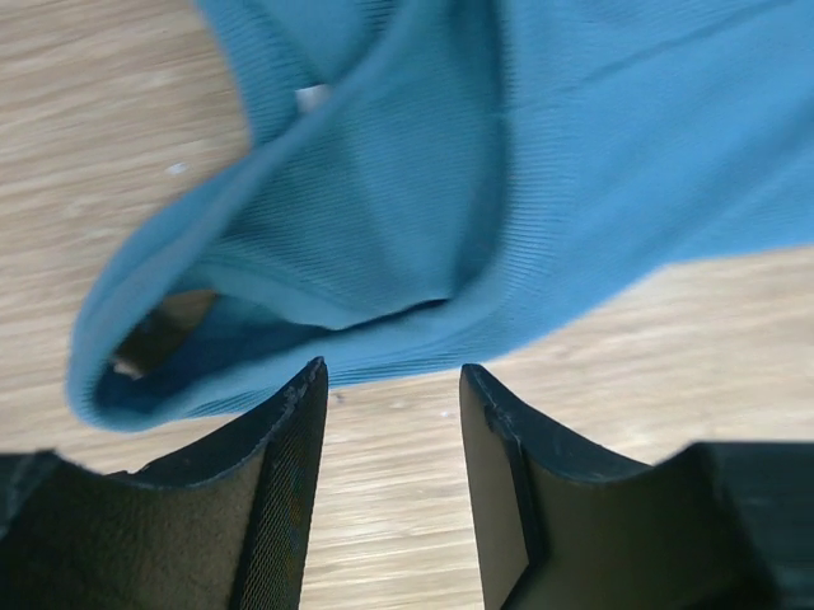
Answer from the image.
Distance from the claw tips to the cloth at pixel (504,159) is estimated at 7.0cm.
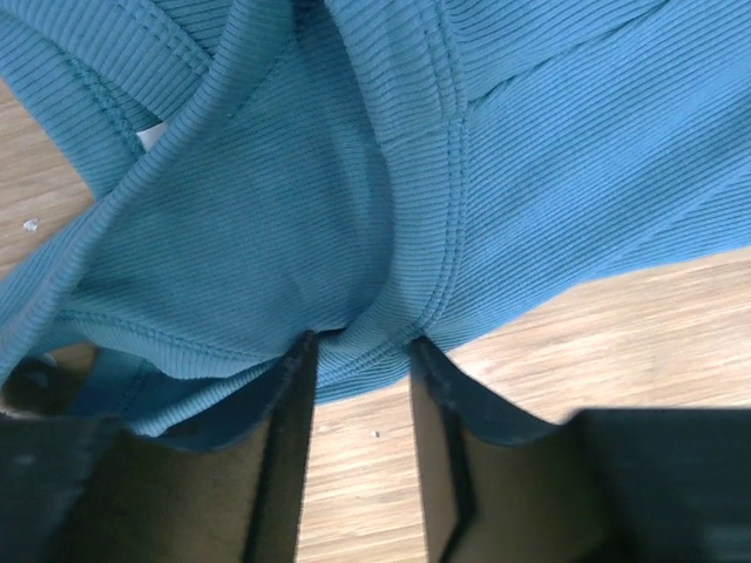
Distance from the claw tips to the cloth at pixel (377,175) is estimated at 5.4cm.
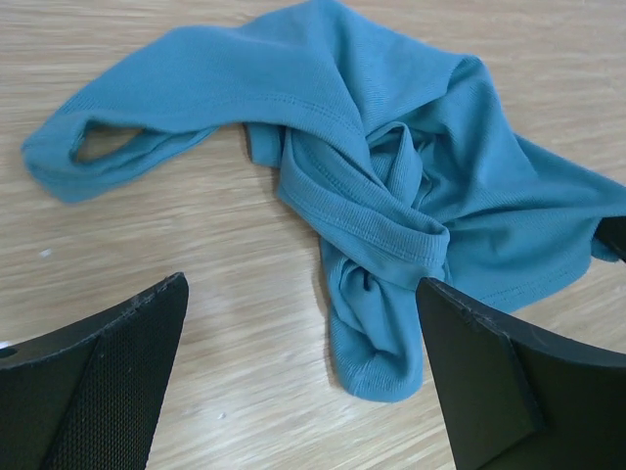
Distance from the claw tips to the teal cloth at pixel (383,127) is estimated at 14.3cm.
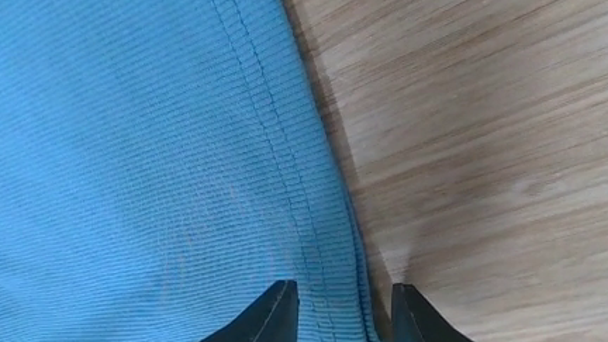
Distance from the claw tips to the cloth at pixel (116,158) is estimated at 8.0cm.
